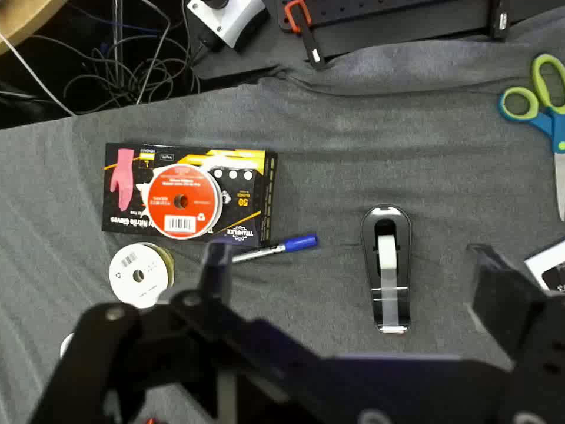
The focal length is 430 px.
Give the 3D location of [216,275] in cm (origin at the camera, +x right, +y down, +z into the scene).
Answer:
(-2.0, 1.9, 12.9)

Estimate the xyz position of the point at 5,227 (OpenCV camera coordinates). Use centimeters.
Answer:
(-47.9, 2.6, 73.3)

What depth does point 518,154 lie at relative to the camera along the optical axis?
1.861 ft

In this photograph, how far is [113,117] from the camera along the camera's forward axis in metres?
0.682

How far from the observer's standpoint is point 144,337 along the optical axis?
10.8 centimetres

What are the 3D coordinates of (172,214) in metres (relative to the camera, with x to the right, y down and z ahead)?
(-0.147, 0.004, 0.569)

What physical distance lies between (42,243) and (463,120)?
680 mm

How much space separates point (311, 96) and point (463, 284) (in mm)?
331

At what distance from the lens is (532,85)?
0.556m

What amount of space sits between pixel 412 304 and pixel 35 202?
626 mm

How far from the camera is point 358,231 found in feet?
2.004

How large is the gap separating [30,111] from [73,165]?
3.155ft

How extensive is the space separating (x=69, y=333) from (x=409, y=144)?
620 millimetres

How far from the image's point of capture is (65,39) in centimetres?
155.7

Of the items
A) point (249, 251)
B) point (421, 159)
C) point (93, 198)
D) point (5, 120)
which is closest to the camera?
point (421, 159)

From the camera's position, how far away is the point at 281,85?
621 mm

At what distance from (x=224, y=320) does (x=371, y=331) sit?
55.0 cm

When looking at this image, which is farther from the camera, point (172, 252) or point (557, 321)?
point (172, 252)

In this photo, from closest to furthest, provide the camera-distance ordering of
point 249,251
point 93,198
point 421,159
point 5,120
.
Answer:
point 421,159
point 249,251
point 93,198
point 5,120

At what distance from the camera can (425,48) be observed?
1.832ft

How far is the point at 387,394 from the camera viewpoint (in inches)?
3.15

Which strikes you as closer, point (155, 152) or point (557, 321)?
point (557, 321)

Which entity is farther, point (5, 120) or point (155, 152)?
point (5, 120)
